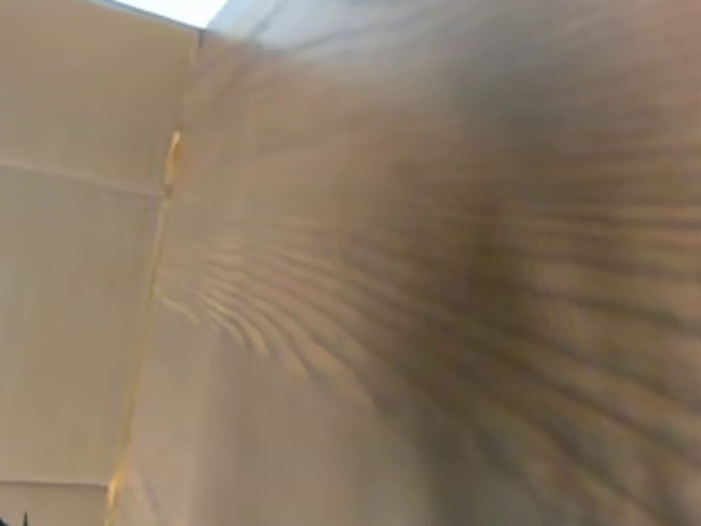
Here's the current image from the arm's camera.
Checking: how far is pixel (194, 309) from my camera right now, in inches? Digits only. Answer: 28.1
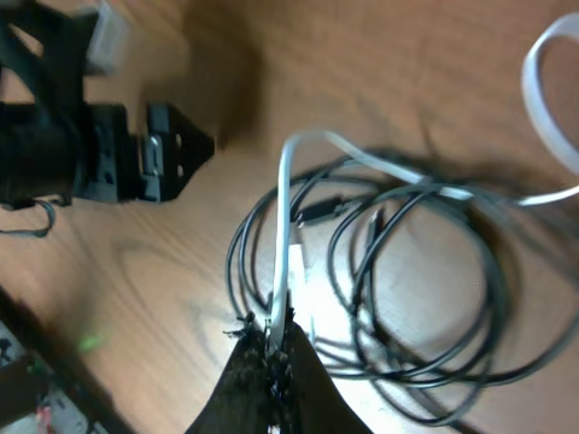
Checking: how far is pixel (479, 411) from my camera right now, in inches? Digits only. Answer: 10.3
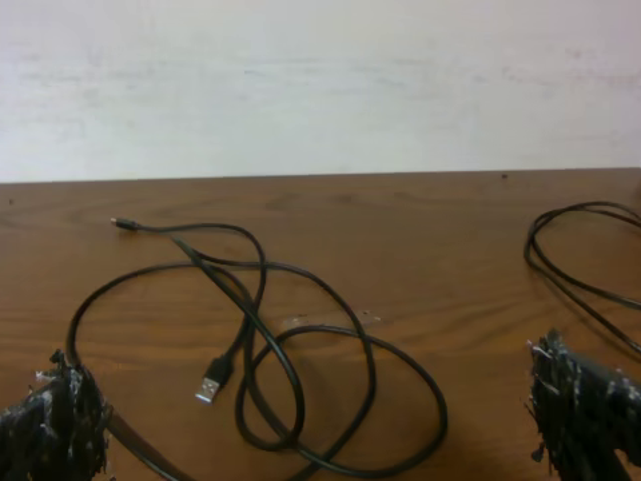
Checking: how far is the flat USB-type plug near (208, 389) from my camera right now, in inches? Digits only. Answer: 11.7
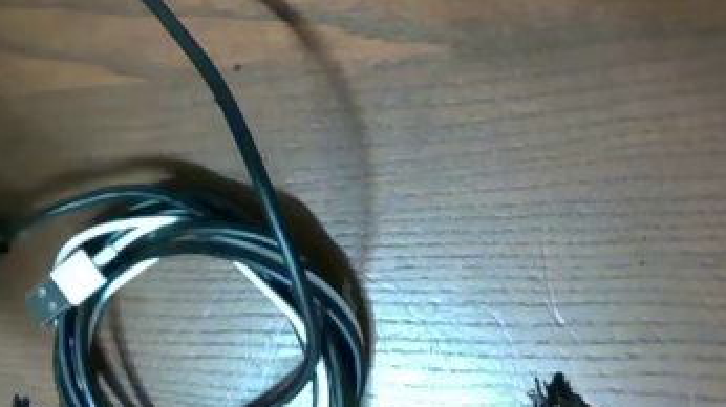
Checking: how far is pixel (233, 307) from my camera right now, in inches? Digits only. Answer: 9.2
